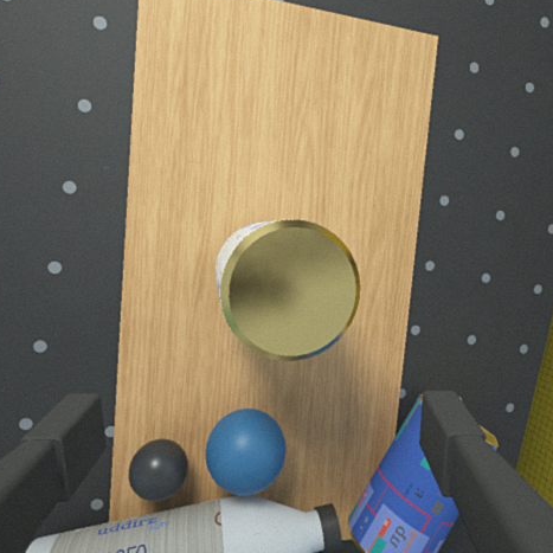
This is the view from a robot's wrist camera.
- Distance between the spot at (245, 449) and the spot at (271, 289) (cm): 12.7
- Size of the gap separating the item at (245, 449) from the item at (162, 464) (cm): 1.3
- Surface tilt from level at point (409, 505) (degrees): 39
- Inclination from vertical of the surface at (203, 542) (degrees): 38
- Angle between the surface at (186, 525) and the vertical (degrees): 14
